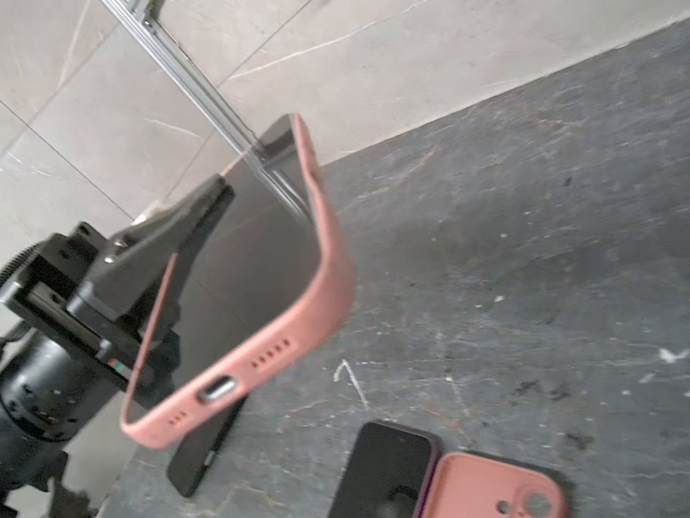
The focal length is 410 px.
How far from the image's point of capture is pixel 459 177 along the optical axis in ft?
1.772

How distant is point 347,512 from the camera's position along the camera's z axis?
13.08 inches

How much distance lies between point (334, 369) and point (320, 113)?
471 millimetres

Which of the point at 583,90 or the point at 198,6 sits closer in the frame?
the point at 583,90

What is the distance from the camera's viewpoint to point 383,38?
2.038ft

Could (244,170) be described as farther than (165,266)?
Yes

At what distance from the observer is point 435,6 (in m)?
0.572

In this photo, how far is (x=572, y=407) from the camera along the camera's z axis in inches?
12.29

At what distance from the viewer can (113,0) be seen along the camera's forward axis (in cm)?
68.0

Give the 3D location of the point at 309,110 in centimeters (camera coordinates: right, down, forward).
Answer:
(-7.0, -24.9, 76.3)

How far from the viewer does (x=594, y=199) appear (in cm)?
41.3

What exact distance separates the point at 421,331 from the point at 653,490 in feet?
0.608

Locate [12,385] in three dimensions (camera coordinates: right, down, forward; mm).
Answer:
(-160, 58, 161)

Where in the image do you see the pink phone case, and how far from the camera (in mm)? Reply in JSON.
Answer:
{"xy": [328, 274], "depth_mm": 84}

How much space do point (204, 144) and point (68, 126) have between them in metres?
0.263

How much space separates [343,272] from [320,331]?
13 mm

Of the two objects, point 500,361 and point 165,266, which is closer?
point 165,266

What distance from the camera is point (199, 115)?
0.809m
